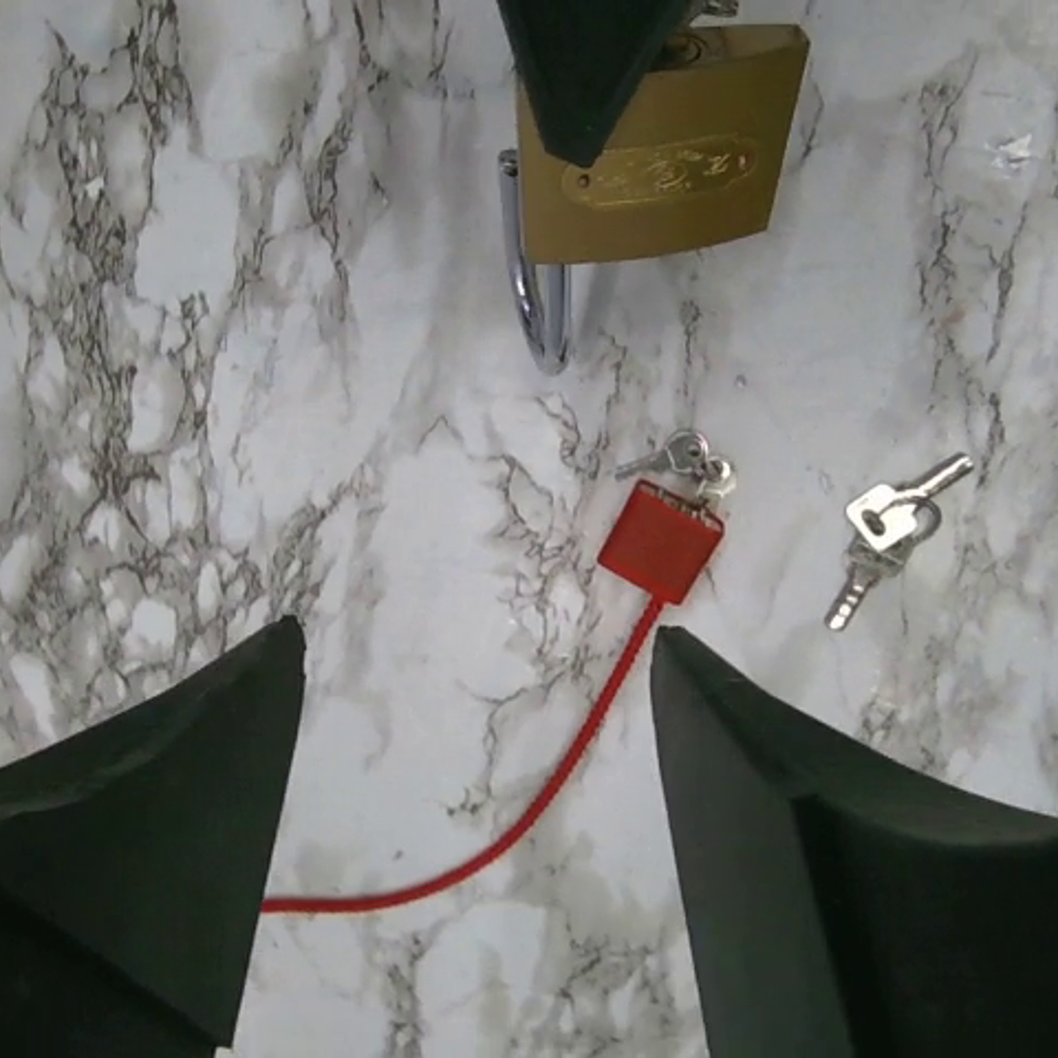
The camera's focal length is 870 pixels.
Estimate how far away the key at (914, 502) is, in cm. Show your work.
Actual size ≈ 1.9 cm
Opposite edges: (907, 483), (927, 534)
Apparent size = √((927 − 907)² + (534 − 483)²) = 55 px
Distance = focal length × actual size ÷ apparent size = 870 × 1.9 ÷ 55 = 30.1 cm
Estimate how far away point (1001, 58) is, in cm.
25.4
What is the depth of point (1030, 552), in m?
0.283
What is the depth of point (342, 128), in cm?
29.9
